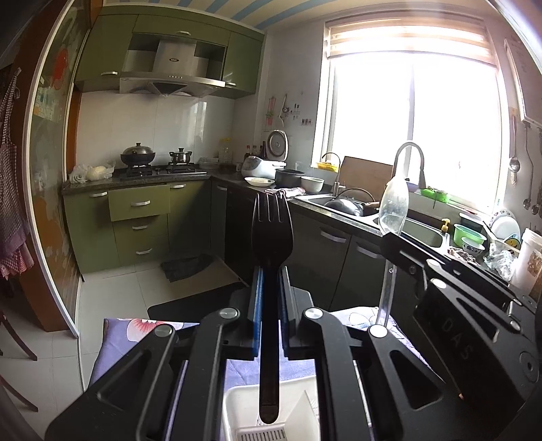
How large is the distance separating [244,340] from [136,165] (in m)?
1.835

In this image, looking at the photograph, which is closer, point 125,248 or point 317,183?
point 317,183

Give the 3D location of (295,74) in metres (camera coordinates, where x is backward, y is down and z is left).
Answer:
(-1.531, -1.326, -0.240)

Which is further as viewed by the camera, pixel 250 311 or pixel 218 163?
pixel 218 163

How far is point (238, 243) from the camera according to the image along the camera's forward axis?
153.2 centimetres

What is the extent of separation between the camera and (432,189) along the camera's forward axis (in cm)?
93.5

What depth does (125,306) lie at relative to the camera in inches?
44.46

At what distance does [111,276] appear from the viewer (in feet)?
4.512

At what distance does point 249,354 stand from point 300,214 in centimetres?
95.4

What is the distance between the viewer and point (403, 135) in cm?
110.1

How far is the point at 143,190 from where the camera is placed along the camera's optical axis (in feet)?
4.191

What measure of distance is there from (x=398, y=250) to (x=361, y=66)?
1762 mm

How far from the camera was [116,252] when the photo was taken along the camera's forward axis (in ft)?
4.401

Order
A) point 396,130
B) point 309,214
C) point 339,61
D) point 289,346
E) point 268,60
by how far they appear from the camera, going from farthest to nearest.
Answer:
point 268,60 → point 339,61 → point 396,130 → point 309,214 → point 289,346

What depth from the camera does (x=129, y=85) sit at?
3.887ft

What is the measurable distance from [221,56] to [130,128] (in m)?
1.122

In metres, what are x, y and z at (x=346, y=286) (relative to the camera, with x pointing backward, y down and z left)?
(-0.845, 0.284, -0.339)
